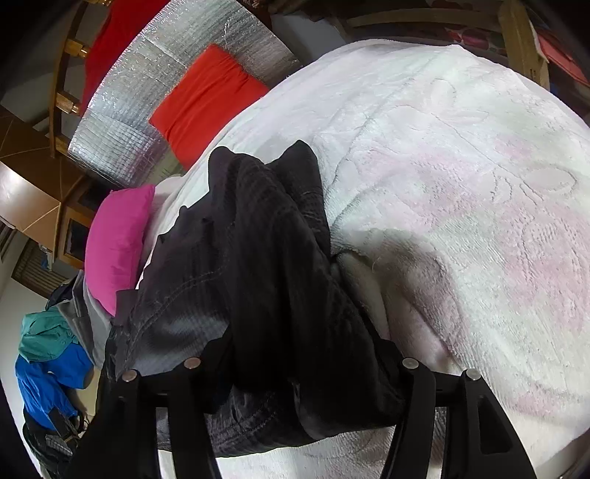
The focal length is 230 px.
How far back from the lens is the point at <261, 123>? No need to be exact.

The range from the camera to the point at <261, 123> is 373 millimeters.

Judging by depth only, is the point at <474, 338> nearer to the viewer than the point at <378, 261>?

yep

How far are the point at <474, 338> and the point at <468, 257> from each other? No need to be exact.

The point at <468, 257> lies at a distance from the point at <474, 338> of about 45 millimeters.

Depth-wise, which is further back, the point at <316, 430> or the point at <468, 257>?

From the camera's viewpoint, the farther of the point at <316, 430> and the point at <468, 257> is the point at <468, 257>.

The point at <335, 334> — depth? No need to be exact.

The estimated depth of the point at <335, 334> from the camera is 81 millimeters.

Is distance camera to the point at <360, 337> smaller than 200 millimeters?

yep

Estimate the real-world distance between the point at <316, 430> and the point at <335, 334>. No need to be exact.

Going straight from the point at <316, 430> to the point at <335, 334> covers 40 millimeters.

